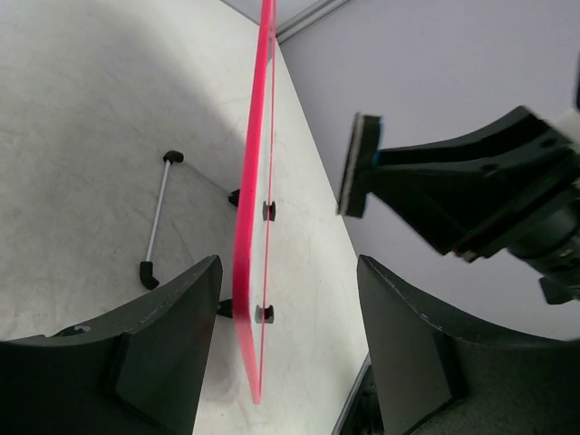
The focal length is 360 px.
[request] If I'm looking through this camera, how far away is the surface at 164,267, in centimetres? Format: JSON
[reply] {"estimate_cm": 33.5}
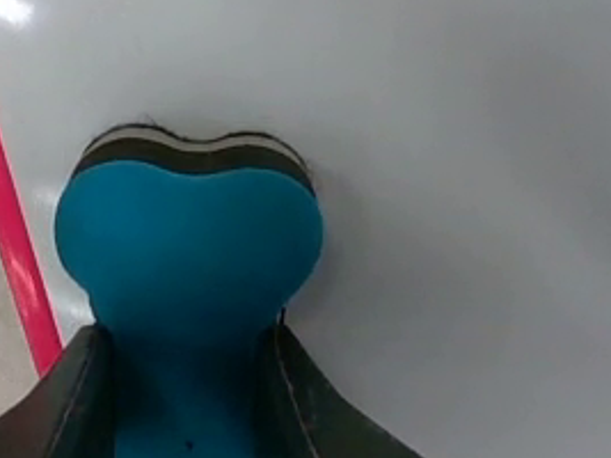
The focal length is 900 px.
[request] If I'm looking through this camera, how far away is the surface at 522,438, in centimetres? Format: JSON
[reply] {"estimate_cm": 16.5}
